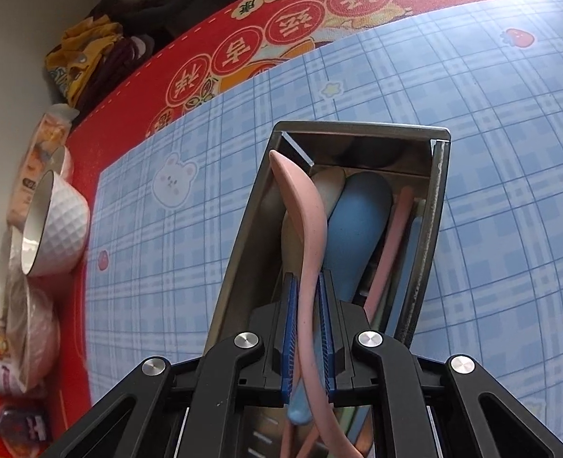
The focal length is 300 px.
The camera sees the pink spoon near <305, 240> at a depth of 118 mm.
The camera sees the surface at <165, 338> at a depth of 217 mm.
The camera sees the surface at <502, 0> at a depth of 141 mm.
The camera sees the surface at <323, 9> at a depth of 236 mm.
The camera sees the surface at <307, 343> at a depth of 107 mm.
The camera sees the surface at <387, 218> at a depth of 148 mm.
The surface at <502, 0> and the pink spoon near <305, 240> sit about 270 mm from each other.
